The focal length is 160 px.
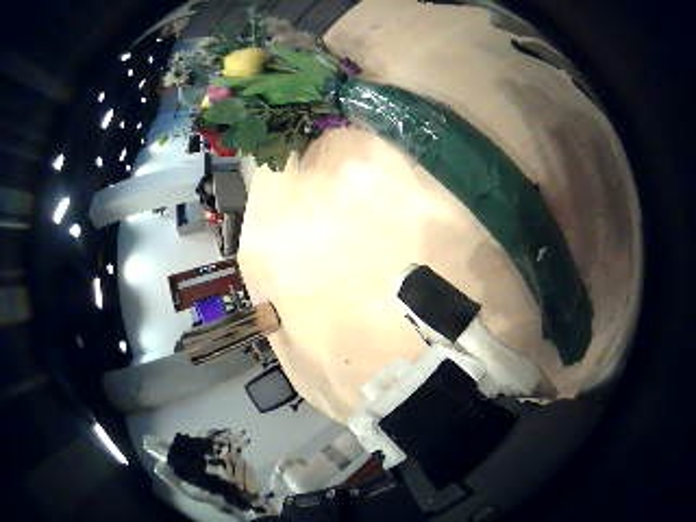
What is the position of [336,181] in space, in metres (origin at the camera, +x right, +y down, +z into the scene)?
(-0.009, -0.089, 0.185)

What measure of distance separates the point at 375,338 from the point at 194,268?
474.6cm

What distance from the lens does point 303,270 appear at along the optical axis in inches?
11.11

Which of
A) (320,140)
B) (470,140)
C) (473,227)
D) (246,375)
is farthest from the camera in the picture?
(246,375)

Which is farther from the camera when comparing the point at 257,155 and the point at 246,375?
the point at 246,375

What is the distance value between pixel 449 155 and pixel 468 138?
0.68 inches

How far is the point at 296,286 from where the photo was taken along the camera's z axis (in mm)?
315

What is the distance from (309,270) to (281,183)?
0.549 feet

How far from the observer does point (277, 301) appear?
428mm

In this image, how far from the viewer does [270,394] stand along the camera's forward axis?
1509mm

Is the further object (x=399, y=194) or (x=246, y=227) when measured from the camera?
(x=246, y=227)

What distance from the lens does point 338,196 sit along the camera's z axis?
18.8 centimetres

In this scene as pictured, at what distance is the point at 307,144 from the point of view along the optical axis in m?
0.205

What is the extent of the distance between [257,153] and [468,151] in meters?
0.200

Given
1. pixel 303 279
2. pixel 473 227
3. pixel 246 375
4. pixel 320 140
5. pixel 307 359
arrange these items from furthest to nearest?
pixel 246 375
pixel 307 359
pixel 303 279
pixel 320 140
pixel 473 227

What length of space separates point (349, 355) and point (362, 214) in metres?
0.219

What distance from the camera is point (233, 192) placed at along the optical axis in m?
2.372

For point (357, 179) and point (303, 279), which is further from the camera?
point (303, 279)

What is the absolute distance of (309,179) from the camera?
0.218 meters

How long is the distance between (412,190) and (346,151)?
89mm

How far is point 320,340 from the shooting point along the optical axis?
0.300 m

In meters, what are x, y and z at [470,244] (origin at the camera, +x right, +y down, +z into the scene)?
(0.095, -0.009, 0.104)

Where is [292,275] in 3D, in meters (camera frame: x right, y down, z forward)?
(-0.101, 0.035, 0.317)
